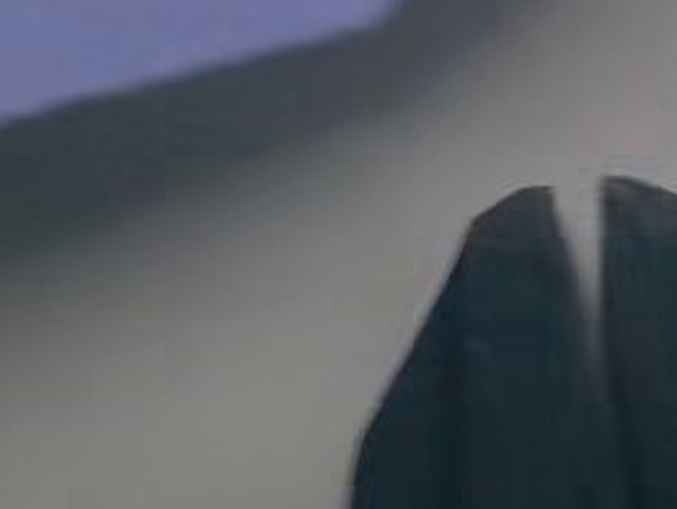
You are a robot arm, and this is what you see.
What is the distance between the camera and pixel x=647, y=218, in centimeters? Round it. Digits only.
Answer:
8
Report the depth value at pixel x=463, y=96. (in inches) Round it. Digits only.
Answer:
4
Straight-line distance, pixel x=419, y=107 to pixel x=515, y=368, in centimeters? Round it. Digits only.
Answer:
5
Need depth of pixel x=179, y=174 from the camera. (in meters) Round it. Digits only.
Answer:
0.10
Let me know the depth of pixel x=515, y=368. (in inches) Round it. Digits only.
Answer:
3
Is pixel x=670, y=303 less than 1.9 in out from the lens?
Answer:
Nope.
